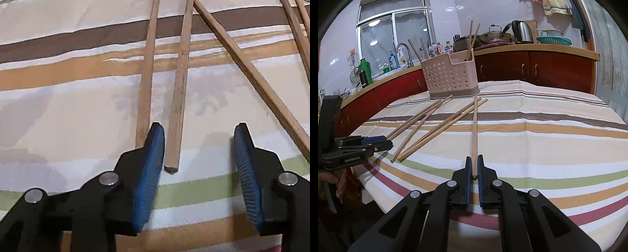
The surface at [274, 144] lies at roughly 12.4 cm from the camera.
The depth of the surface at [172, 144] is 13.2 cm.
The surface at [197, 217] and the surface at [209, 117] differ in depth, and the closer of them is the surface at [197, 217].
